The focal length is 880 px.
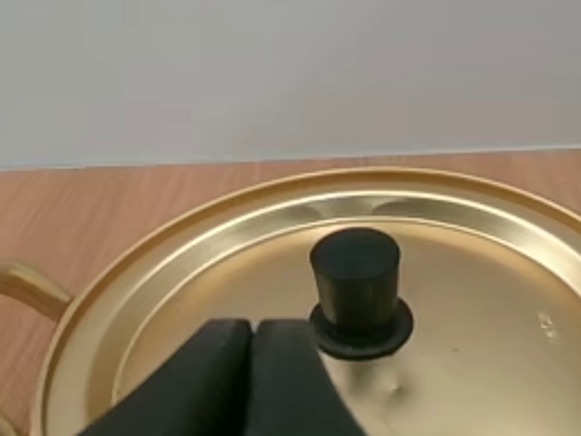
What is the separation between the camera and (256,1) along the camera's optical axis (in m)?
0.404

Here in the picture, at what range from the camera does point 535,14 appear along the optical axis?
15.59 inches

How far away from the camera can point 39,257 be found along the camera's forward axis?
1.308 ft

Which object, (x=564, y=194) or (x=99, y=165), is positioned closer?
(x=564, y=194)

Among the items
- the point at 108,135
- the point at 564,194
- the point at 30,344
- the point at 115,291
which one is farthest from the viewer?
the point at 108,135

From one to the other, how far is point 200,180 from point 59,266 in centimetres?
8.3

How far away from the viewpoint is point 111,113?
0.446m

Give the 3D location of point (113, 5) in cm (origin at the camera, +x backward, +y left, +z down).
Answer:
(-41.1, 8.3, -10.0)

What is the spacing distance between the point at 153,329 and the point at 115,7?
0.687ft

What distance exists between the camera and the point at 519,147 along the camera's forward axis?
438mm

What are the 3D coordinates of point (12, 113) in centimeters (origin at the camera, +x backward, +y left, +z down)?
(-45.1, 14.1, -5.4)

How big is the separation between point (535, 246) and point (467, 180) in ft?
0.114

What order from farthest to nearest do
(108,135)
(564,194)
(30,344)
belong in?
(108,135), (564,194), (30,344)

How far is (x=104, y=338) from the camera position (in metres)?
0.242

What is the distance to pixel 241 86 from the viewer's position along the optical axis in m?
0.431

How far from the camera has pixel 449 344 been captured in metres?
0.218

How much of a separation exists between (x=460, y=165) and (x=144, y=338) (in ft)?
0.740

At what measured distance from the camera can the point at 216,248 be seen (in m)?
0.275

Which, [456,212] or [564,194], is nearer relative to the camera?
[456,212]

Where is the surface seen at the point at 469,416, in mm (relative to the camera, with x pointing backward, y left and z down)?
(-199, -41, 45)

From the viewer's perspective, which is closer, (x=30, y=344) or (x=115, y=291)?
(x=115, y=291)

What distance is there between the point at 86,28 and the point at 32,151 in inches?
3.18

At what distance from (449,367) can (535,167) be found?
9.12 inches
